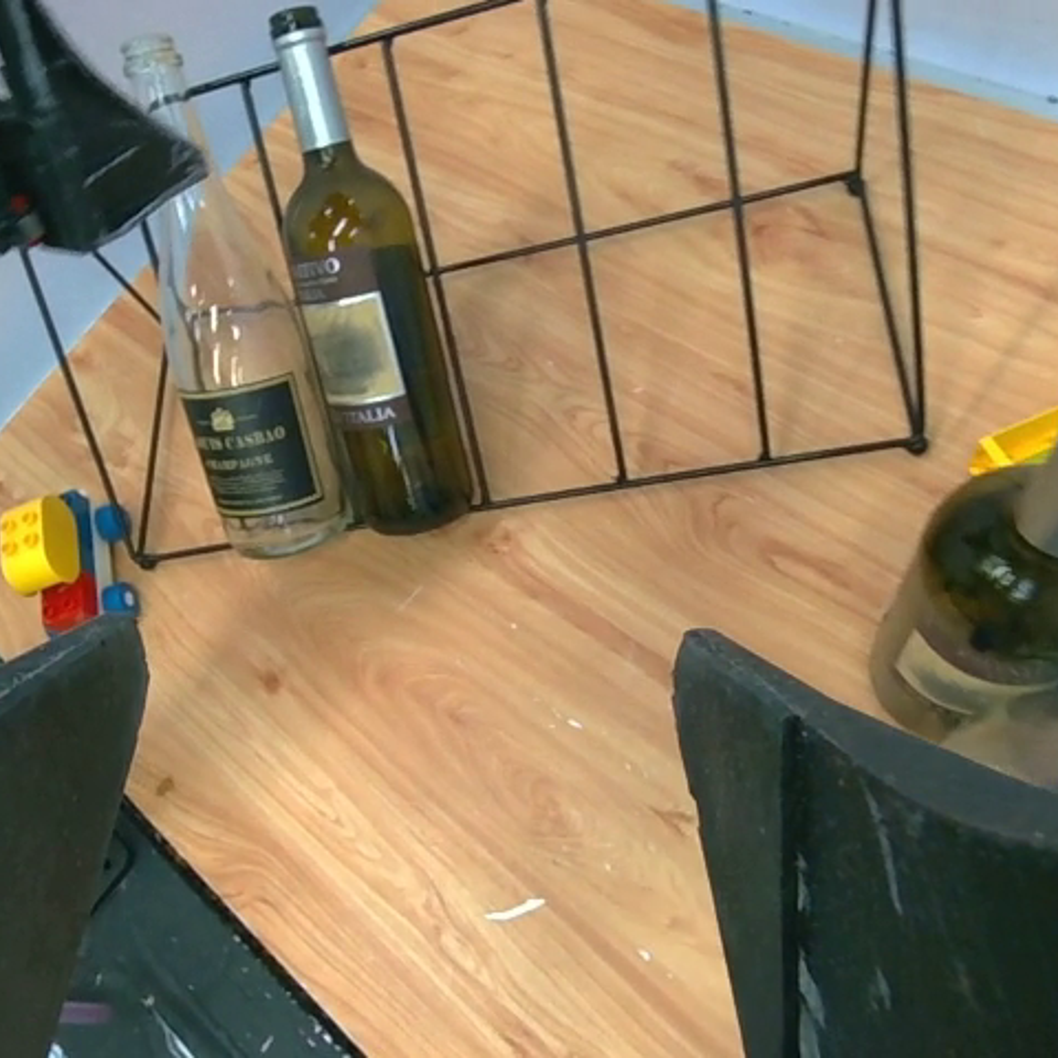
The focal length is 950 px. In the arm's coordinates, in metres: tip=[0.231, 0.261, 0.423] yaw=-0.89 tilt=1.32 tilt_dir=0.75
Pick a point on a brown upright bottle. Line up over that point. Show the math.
Brown upright bottle: pixel (1039, 563)
Where the gripper would land: (648, 866)
Offset right in the picture ≈ 0.153 m
Offset up in the picture ≈ 0.070 m
Picture right, in the arm's axes = (cos(yaw), sin(yaw)) = (cos(-0.89), sin(-0.89)) = (0.629, -0.777)
Picture up, in the arm's axes = (-sin(yaw), cos(yaw)) = (0.777, 0.629)
Move = offset right × picture right + offset up × picture up = 0.153 × (0.629, -0.777) + 0.070 × (0.777, 0.629) = (0.151, -0.075) m
New position = tip + move = (0.231, 0.261) + (0.151, -0.075) = (0.382, 0.186) m
Distance to move = √(0.151² + (-0.075)²) = 0.169 m
Already lined up (within 0.02 m)? 0.169 ≥ 0.02, so no
